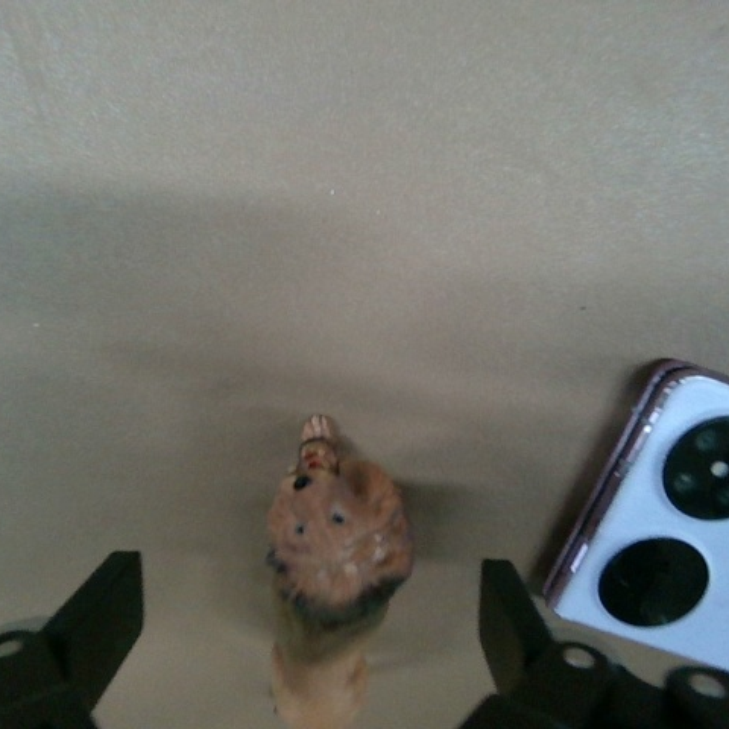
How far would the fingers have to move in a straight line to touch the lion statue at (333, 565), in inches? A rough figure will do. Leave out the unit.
2

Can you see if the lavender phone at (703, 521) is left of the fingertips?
no

